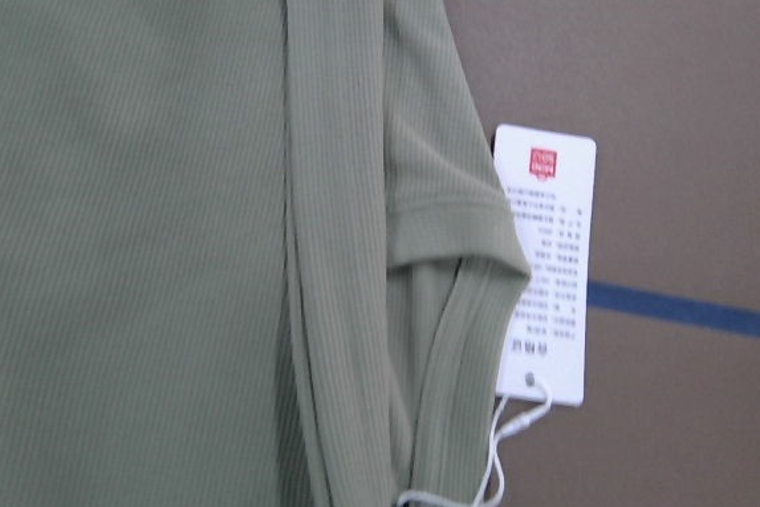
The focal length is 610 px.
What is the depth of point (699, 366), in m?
0.23
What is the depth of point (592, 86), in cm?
25.1
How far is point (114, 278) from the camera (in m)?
0.20
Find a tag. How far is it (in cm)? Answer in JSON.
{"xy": [544, 169], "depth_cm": 23.9}
